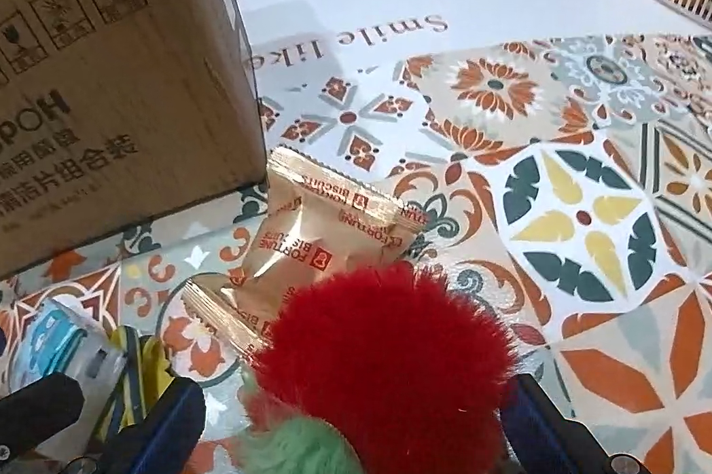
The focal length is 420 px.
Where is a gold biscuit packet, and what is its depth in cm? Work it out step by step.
Pixel: (327, 225)
Edge pixels: (240, 355), (353, 180)
Size in pixels = sqrt((353 - 240)^2 + (355 - 180)^2) = 208 px
Actual size: about 7.7 cm
Depth = focal length * actual size / size in pixels = 420 * 7.7 / 208 = 15.5 cm
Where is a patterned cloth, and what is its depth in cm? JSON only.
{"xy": [670, 216], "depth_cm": 16.9}
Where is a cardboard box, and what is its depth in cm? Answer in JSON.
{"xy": [81, 99], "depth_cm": 12.8}
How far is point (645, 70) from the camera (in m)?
0.221
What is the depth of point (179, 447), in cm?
9.0
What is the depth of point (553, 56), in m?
0.233
